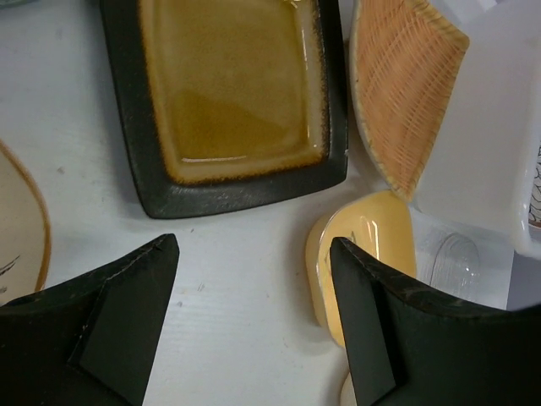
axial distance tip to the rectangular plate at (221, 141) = 11 cm
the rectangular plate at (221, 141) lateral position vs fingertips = 3 cm to the left
